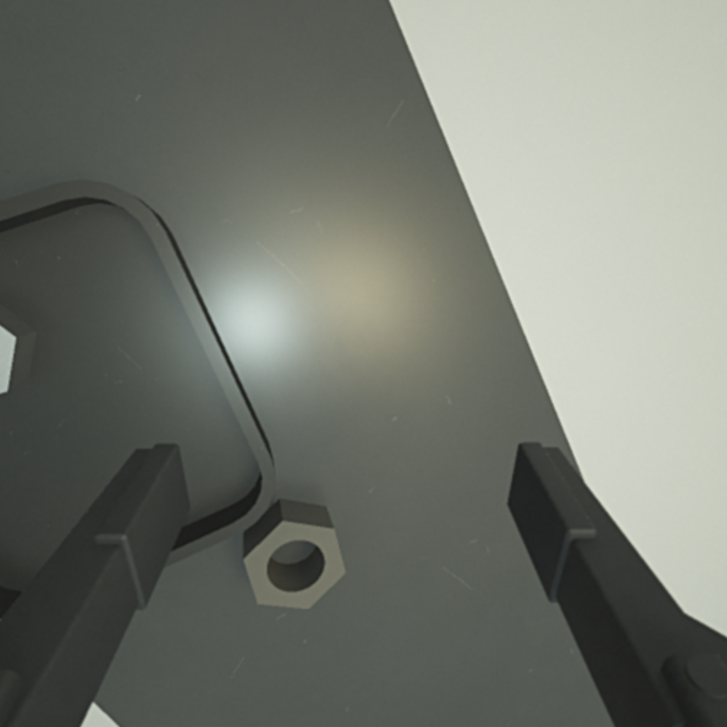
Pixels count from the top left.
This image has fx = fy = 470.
What's the range from the camera to the nut located at (294, 576)?
A: 493 millimetres
B: 209 millimetres
C: 321 millimetres
B
how far is it the nut located at (294, 576) to the tray located at (95, 384)
A: 116 millimetres
B: 56 millimetres
A
Hey, which is nearer the camera, point (54, 103) or point (520, 215)?
A: point (520, 215)
B: point (54, 103)
B
What's the z-distance of point (169, 45) from the camera?
A: 343 millimetres
B: 83 millimetres
C: 41 millimetres
D: 168 millimetres
D
Does the tray located at (95, 384) appear closer to the camera than point (218, 691) in this picture?
A: No
B: Yes
B
Is point (234, 455) nearer to the point the photo was taken from than point (644, 258)?
A: No
B: Yes
B
